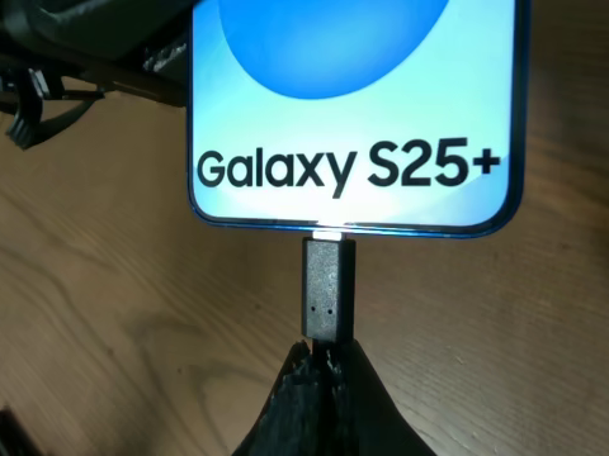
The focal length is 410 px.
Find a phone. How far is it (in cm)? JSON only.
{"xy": [357, 112], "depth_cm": 8.2}
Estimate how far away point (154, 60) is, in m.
0.11
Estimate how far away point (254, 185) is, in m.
0.09
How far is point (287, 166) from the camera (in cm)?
8.9
